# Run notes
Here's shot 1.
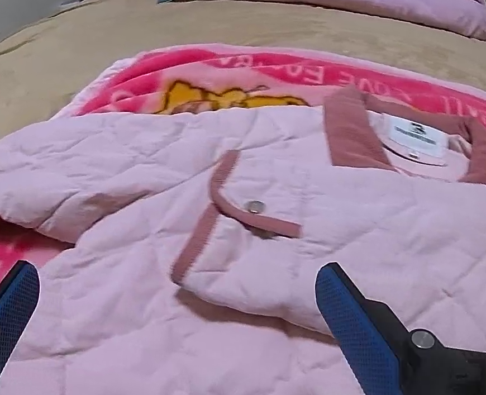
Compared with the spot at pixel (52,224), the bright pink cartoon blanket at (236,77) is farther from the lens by 25 cm.
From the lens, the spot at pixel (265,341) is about 21 cm away.
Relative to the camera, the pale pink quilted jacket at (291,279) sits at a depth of 21 cm.
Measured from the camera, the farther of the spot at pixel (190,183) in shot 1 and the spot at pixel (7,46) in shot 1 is the spot at pixel (7,46) in shot 1.
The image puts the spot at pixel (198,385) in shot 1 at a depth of 18 cm.
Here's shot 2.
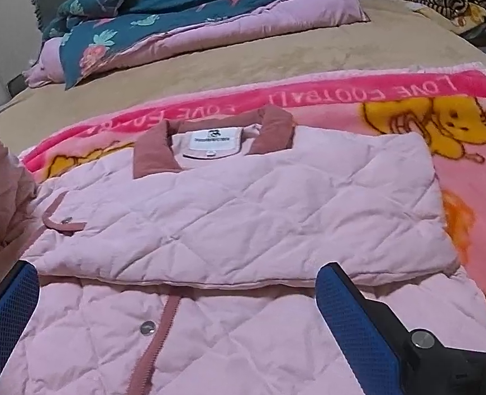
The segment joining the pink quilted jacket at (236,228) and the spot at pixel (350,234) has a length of 10 cm.
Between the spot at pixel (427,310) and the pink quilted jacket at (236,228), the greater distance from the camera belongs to the pink quilted jacket at (236,228).
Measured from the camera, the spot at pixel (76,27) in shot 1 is 89 cm away.
